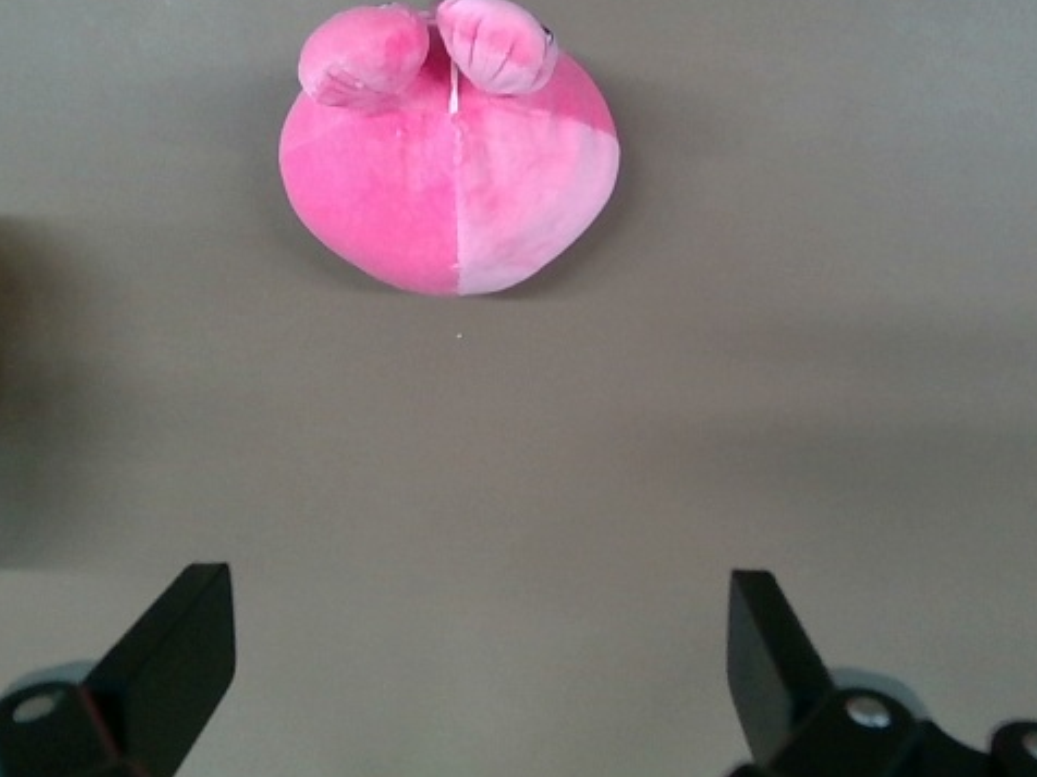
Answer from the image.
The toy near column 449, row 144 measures 0.18 m across.
